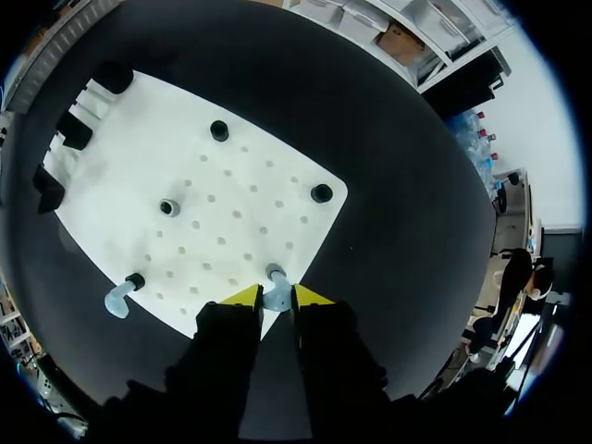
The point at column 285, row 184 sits 13.0 cm from the camera.
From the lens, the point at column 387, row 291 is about 15.3 cm away.
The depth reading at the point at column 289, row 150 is 13.1 cm.
